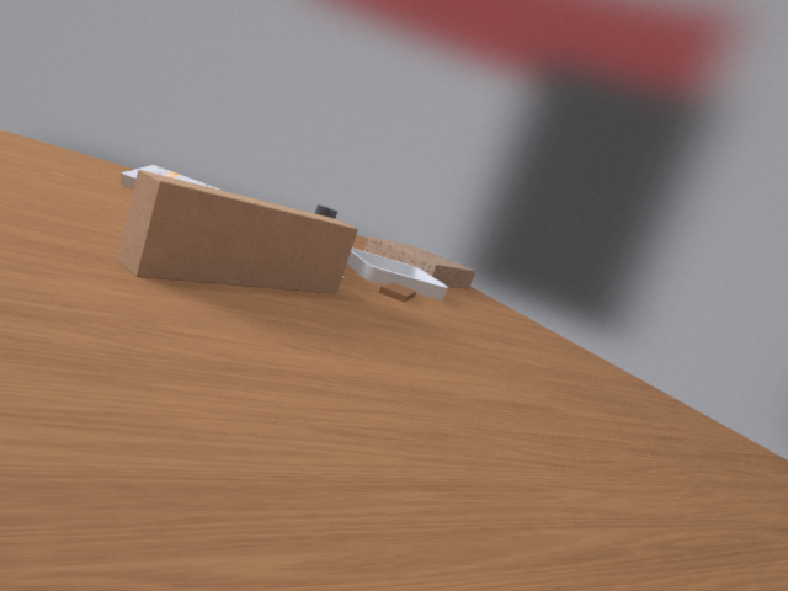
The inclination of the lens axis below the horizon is 11°.
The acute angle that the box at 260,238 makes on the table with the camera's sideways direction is 50°.
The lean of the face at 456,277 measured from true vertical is 0°.
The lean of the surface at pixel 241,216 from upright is 0°.
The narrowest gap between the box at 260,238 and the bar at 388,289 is 0.094 m.
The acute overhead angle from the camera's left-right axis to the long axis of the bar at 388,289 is 75°.
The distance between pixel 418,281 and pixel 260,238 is 0.305 m.
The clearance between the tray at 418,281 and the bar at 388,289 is 0.005 m.
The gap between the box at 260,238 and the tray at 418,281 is 0.132 m.
